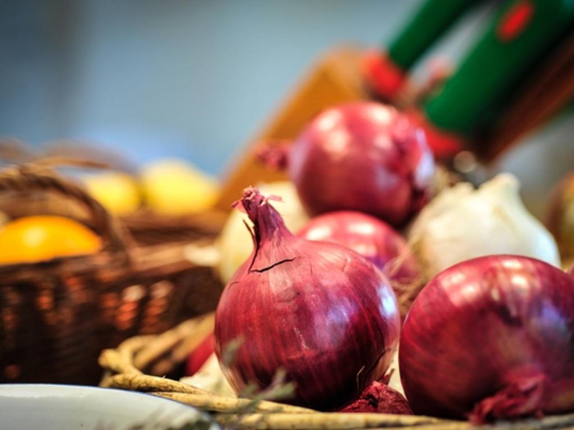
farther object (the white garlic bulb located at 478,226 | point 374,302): white garlic bulb located at 478,226
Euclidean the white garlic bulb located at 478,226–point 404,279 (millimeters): 39
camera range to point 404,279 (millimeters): 372
